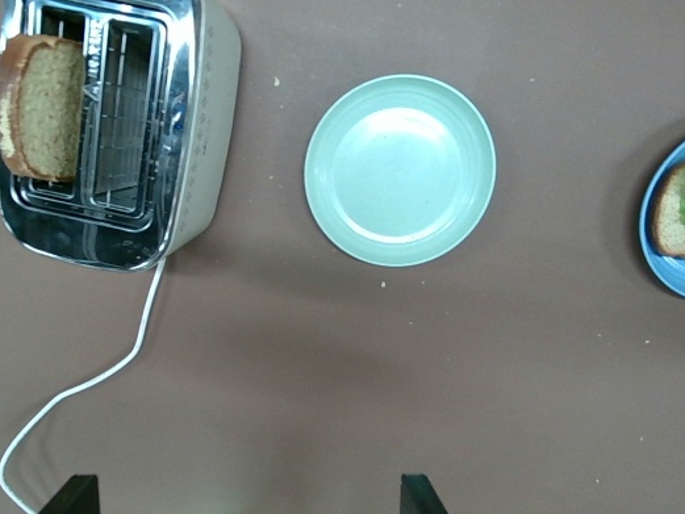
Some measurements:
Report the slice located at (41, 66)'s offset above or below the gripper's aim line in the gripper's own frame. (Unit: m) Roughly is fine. Up: 0.21m.
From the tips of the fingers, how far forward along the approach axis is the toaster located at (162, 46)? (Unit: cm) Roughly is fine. 23cm.
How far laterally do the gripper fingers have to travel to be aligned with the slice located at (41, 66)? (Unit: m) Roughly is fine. Left: 0.16m.
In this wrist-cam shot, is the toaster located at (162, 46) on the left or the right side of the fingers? Left.
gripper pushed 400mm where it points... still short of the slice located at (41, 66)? No.
